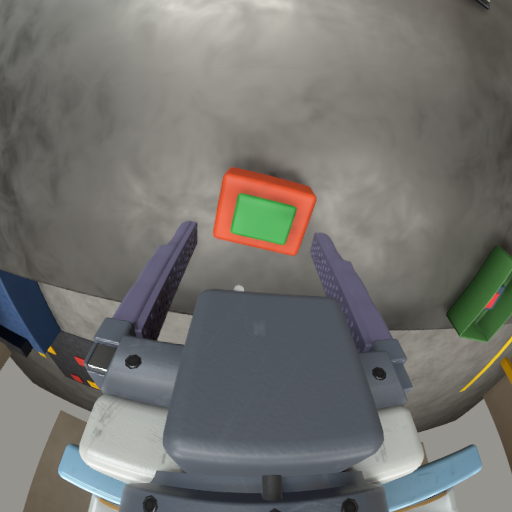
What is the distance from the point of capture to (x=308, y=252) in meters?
0.25

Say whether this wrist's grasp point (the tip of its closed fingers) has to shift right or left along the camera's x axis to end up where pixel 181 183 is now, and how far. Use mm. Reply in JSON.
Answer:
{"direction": "left", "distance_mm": 71}

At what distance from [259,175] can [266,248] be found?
63 mm

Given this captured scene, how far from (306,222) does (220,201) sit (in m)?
0.07

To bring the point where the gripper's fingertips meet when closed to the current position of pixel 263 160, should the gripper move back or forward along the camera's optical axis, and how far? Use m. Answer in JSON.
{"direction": "forward", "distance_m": 0.035}

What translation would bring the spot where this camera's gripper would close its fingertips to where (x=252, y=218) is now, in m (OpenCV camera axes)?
(-0.002, -0.017, 0.022)

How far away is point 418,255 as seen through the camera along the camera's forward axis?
24.5 centimetres

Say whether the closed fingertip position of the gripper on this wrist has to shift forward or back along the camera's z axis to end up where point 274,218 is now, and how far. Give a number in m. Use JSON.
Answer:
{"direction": "forward", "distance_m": 0.021}

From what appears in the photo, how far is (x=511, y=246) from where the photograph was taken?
0.744 ft

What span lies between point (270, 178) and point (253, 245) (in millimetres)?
59

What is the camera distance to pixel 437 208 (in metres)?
0.21

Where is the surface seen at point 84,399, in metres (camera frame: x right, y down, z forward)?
(-2.955, 2.472, 2.916)

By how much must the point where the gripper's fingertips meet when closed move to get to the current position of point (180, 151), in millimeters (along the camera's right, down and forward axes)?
(-69, -83, 32)

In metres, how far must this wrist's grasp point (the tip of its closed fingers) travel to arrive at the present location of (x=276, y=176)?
0.07

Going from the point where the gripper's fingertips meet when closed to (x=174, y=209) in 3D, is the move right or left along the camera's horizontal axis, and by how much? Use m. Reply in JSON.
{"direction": "left", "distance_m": 0.081}

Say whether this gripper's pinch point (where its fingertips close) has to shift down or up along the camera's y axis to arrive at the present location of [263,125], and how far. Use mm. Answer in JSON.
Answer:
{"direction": "up", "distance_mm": 99}

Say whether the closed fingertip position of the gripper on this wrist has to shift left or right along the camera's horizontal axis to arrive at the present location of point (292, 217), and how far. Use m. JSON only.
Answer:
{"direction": "right", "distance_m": 0.029}

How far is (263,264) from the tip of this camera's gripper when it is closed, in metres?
0.10

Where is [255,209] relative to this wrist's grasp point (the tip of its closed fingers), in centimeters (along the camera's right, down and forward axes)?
(0.0, -2.3, 1.8)

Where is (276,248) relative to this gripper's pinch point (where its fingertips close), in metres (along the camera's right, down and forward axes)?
(0.018, 0.006, 0.042)
